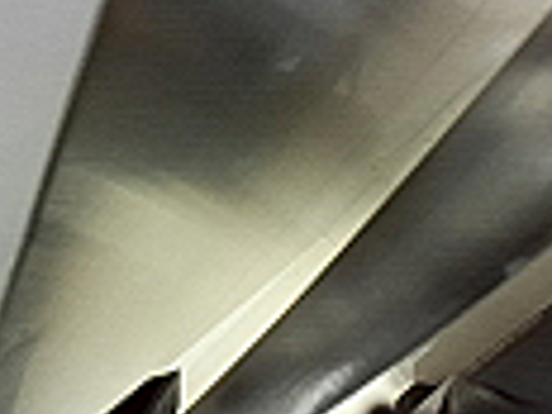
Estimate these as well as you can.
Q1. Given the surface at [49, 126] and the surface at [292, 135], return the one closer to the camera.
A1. The surface at [49, 126] is closest.

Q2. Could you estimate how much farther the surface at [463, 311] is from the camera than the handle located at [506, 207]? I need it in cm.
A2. Something like 2.6 cm.

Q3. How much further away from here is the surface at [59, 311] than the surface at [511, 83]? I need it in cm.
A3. It's 2.7 cm deeper.

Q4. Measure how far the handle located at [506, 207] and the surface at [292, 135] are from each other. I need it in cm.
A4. Roughly 6.7 cm.

